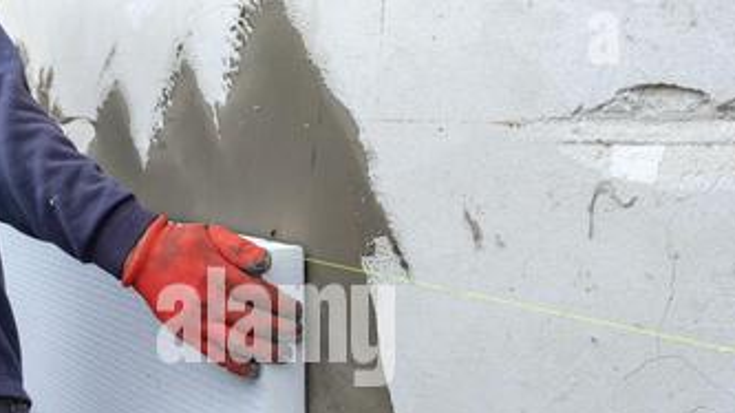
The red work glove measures 12 cm across.
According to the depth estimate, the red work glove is 149 cm from the camera.
